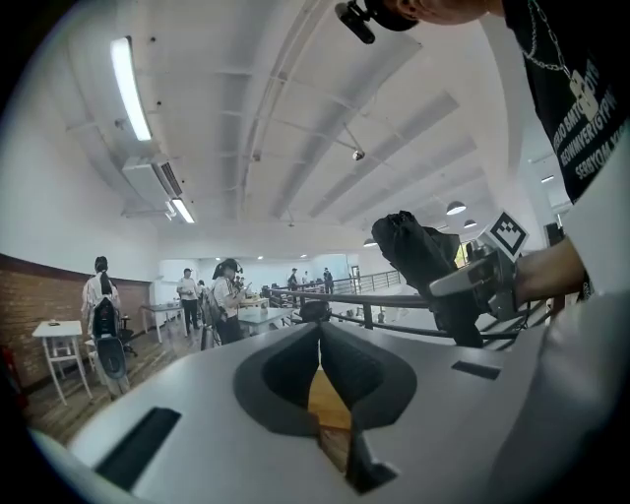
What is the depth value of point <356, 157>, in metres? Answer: 1.89m
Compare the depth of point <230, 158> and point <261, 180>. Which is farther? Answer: Point <261, 180>
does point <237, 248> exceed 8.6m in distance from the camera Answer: No
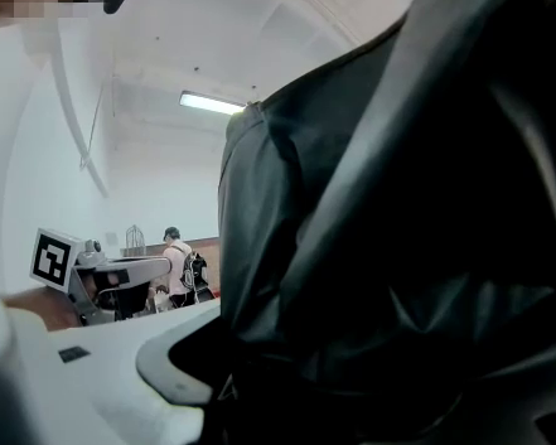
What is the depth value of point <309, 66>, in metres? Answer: 2.04m
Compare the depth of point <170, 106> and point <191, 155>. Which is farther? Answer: Point <191, 155>
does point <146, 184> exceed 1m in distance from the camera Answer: Yes
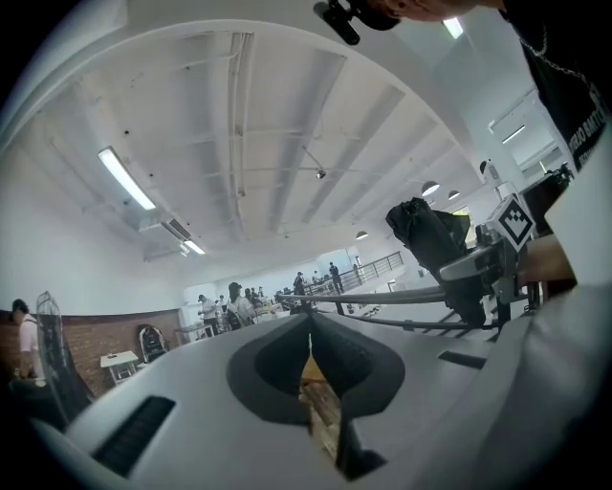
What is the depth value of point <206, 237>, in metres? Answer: 3.99m
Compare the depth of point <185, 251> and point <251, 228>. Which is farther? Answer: Point <251, 228>
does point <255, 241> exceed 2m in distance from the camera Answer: Yes
